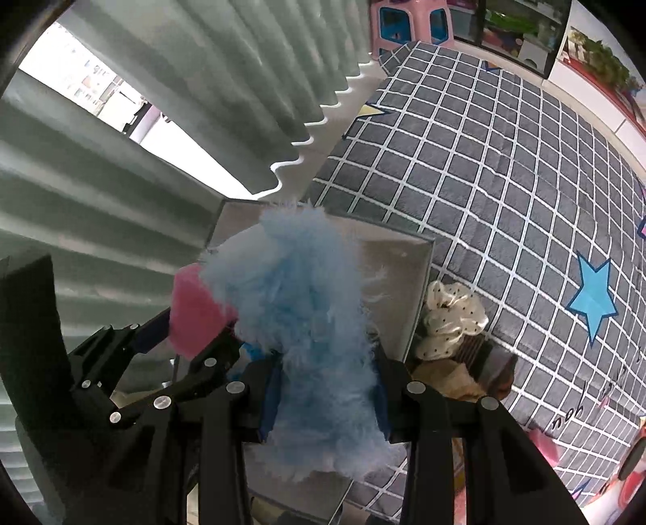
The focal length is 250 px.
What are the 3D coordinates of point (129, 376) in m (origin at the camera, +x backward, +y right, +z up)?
(-0.678, -0.760, -0.392)

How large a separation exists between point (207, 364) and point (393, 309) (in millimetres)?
129

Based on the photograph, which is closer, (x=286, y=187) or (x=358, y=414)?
(x=358, y=414)

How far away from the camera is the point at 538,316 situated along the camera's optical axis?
0.712ft

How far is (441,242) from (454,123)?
18.8cm

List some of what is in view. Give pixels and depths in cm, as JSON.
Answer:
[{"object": "white dotted scrunchie", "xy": [451, 318], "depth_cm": 20.4}, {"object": "fluffy light-blue plush", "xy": [307, 318], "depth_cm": 9.7}]

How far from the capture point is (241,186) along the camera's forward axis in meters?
0.942

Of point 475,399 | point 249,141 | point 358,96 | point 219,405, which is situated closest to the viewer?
point 219,405

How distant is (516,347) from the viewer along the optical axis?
22.1cm

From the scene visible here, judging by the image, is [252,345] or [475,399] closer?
[252,345]

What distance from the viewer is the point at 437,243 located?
0.861 ft

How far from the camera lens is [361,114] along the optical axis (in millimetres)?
314

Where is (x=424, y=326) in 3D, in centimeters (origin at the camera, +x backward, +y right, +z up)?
(-22.5, 9.5, -5.0)

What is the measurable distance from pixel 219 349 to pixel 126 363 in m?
0.077

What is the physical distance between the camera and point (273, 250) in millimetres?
101

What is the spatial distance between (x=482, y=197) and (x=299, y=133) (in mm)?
873

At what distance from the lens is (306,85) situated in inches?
29.94

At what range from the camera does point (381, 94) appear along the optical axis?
0.309 meters
